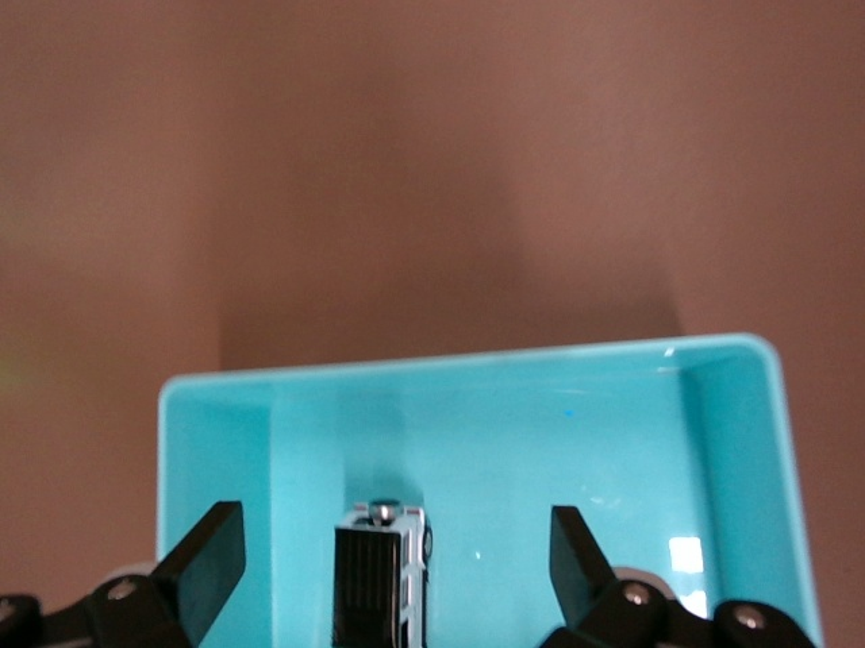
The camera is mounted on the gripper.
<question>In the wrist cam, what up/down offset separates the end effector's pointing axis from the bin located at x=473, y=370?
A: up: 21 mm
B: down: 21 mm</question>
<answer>A</answer>
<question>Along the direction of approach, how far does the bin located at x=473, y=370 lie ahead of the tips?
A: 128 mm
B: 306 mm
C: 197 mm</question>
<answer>A</answer>
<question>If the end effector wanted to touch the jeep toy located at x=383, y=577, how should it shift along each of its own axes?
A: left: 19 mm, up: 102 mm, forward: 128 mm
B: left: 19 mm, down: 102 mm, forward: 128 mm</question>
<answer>B</answer>
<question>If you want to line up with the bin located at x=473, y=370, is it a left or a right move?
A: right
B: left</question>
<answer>A</answer>
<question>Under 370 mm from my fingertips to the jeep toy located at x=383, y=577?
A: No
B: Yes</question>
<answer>B</answer>
